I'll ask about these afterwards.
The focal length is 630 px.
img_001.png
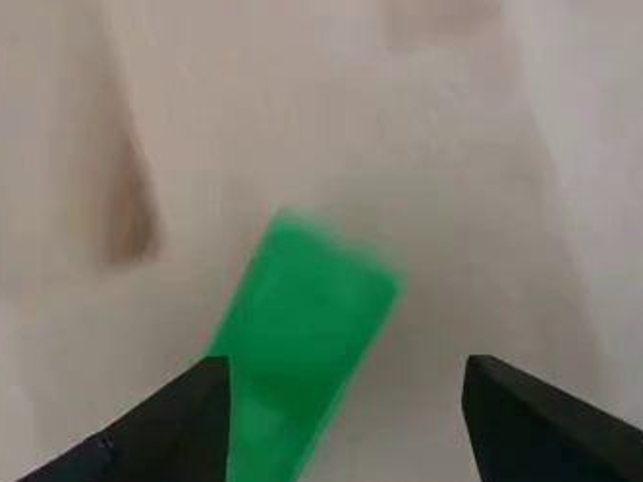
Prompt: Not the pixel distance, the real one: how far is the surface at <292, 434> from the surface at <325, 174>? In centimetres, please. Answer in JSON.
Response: {"result_cm": 6.3}

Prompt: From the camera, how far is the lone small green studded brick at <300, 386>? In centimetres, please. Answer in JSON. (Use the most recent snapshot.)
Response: {"result_cm": 12.7}

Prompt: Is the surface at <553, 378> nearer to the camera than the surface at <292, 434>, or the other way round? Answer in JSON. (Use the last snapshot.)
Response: {"result": "surface at <292, 434>"}

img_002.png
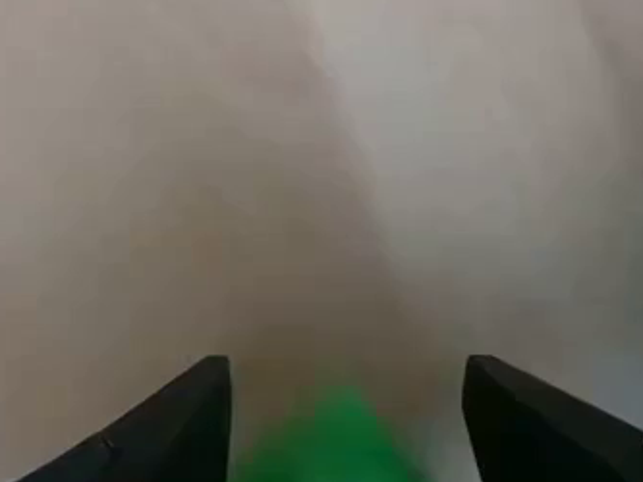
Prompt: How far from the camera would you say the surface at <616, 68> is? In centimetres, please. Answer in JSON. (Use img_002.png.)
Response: {"result_cm": 12.1}

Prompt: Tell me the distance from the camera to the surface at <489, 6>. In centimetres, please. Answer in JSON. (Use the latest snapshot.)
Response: {"result_cm": 11.8}

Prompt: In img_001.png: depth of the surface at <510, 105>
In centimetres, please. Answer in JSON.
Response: {"result_cm": 15.1}

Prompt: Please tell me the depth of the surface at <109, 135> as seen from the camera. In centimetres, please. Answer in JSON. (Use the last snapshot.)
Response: {"result_cm": 11.2}

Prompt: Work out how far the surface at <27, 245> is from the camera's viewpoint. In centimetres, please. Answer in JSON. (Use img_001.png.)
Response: {"result_cm": 15.9}

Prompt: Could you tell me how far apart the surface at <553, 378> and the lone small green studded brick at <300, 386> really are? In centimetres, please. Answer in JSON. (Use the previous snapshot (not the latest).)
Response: {"result_cm": 6.2}

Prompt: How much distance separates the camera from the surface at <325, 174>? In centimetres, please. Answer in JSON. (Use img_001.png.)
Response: {"result_cm": 15.4}

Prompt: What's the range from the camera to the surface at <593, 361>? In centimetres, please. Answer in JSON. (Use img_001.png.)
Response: {"result_cm": 14.7}

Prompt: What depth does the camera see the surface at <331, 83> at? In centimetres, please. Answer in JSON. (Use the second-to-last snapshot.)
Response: {"result_cm": 15.5}

